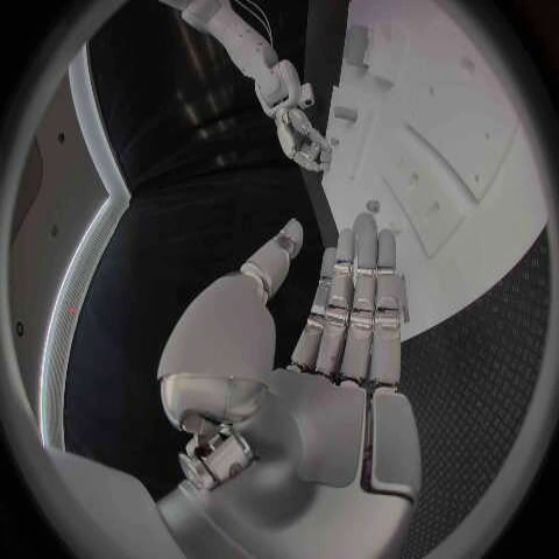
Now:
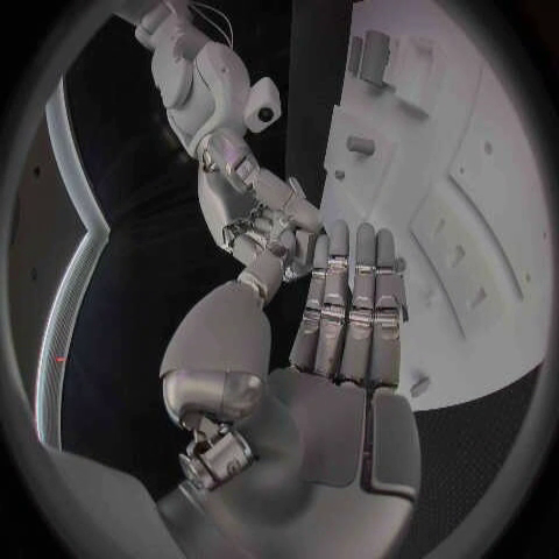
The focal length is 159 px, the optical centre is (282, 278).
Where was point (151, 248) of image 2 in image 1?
[170, 215]
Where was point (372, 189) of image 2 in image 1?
[355, 148]
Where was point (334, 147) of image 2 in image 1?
[332, 120]
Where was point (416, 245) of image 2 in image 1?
[387, 186]
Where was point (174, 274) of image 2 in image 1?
[190, 238]
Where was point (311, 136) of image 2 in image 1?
[319, 114]
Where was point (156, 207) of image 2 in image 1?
[176, 179]
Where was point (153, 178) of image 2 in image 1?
[174, 151]
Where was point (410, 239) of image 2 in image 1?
[383, 182]
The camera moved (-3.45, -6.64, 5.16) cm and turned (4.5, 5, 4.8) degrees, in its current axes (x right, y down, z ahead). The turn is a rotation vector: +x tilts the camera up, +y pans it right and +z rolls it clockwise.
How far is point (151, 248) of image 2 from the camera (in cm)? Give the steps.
Same point in image 1: (170, 215)
Lens distortion: too large to triangulate
Estimated depth ≈ 101.1 cm
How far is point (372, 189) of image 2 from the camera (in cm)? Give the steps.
Same point in image 1: (355, 148)
Lens distortion: too large to triangulate
Estimated depth ≈ 18.4 cm
